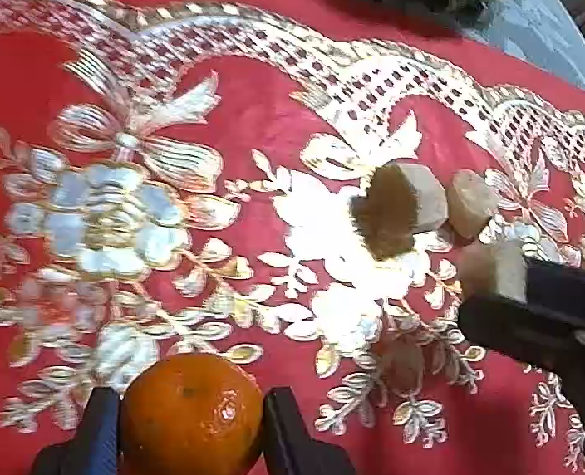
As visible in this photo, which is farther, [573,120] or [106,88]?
[573,120]

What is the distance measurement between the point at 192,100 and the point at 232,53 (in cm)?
4.0

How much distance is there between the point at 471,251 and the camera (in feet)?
0.581

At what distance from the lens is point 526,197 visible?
27.7 cm

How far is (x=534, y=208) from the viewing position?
0.276 metres

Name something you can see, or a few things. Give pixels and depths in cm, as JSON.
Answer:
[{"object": "orange mandarin", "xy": [194, 423], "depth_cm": 10.2}]

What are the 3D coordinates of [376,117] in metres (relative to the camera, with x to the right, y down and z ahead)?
(0.044, -0.061, 0.254)

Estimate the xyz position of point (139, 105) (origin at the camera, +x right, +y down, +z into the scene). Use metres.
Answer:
(-0.063, -0.057, 0.204)

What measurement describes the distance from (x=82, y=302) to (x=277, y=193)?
90mm

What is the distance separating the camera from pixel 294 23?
0.869ft

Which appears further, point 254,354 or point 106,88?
point 106,88

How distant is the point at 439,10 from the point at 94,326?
12.15 inches

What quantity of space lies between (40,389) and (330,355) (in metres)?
0.104

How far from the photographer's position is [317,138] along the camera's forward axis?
232 millimetres

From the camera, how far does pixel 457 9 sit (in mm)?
343

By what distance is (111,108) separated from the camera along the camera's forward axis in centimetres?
19.8

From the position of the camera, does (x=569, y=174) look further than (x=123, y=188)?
Yes

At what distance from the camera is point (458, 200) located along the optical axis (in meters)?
0.229
